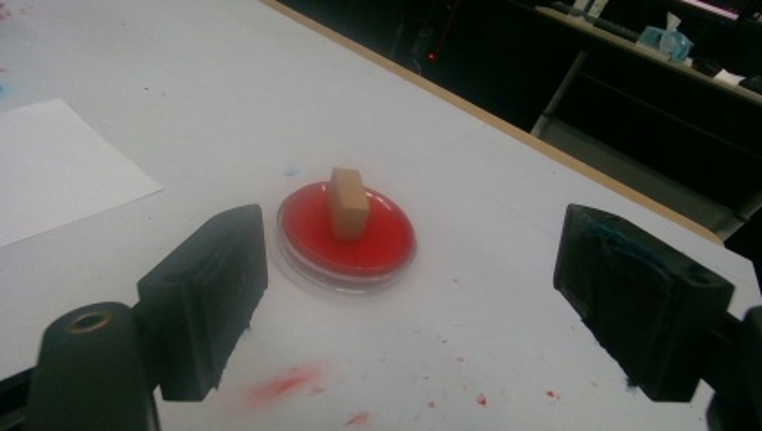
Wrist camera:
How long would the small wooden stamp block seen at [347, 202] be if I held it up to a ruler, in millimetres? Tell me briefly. The longest side of the small wooden stamp block seen at [347, 202] is approximately 39mm.
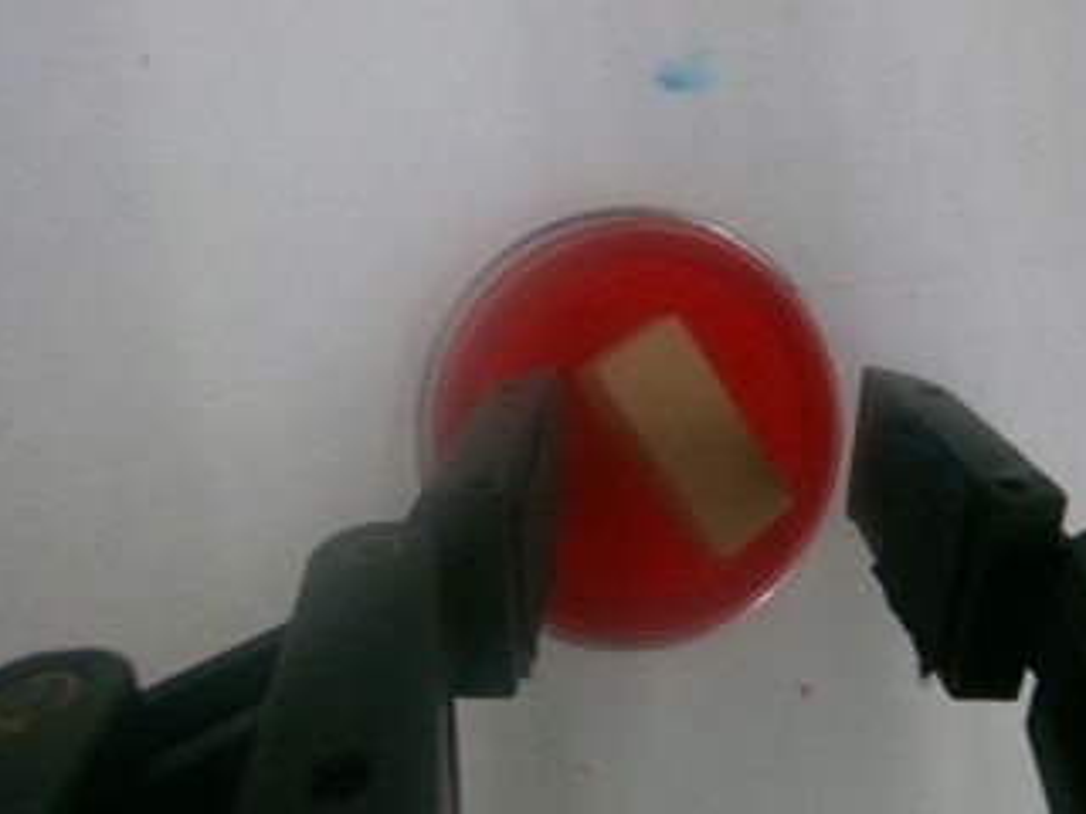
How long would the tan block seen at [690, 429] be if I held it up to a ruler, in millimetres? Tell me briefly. The longest side of the tan block seen at [690, 429] is approximately 36mm.
